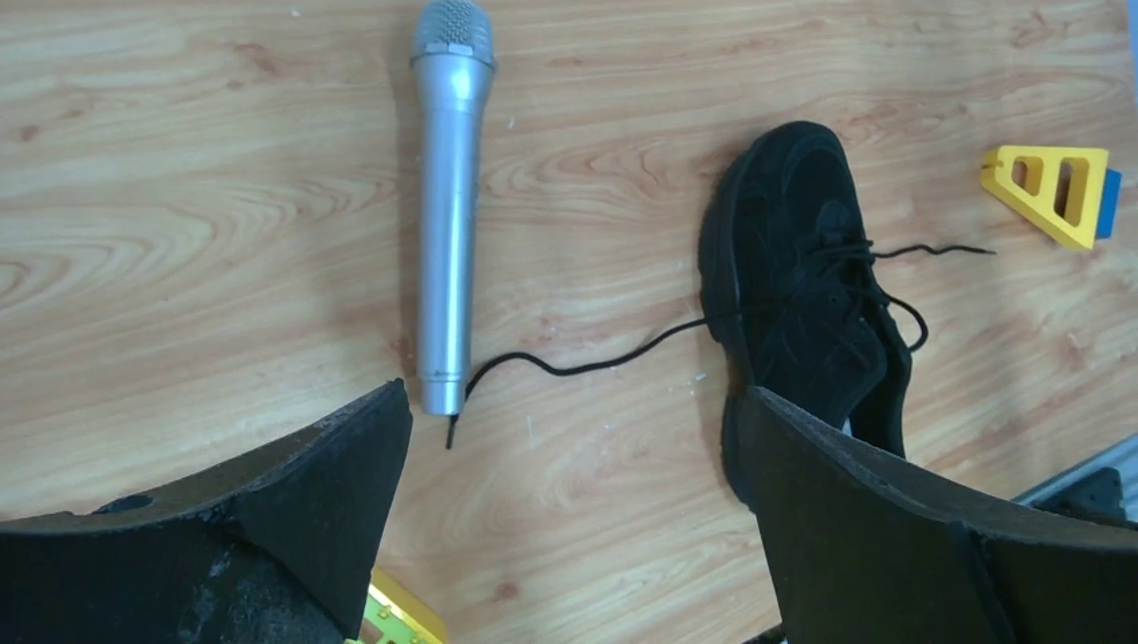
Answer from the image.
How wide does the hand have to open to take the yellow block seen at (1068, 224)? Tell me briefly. Something like 72 mm.
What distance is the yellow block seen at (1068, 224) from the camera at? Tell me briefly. I'd say 527 mm.
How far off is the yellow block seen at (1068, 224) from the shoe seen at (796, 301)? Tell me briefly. About 358 mm, straight-line.
